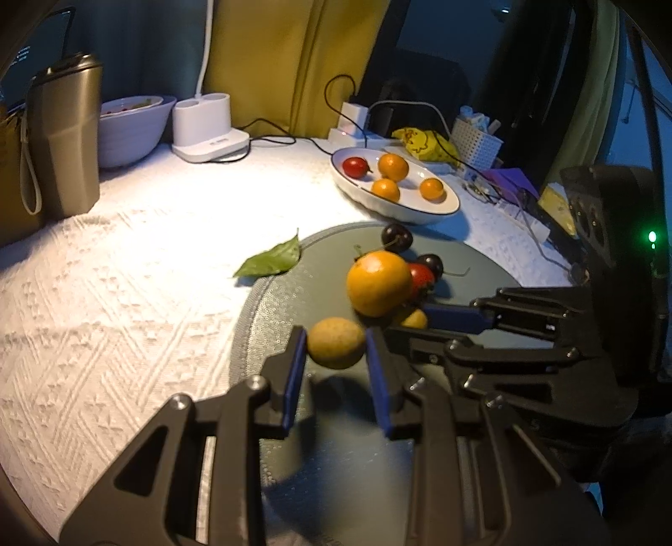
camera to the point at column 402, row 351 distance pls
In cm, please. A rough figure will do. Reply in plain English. I'd estimate 14cm.
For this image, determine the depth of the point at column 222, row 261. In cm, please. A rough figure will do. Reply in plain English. The camera is 18cm from the point at column 222, row 261.
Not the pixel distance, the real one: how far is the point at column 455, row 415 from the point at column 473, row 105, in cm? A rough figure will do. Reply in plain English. I get 96cm.
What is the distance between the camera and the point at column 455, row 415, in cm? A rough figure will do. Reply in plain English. 7cm, roughly.
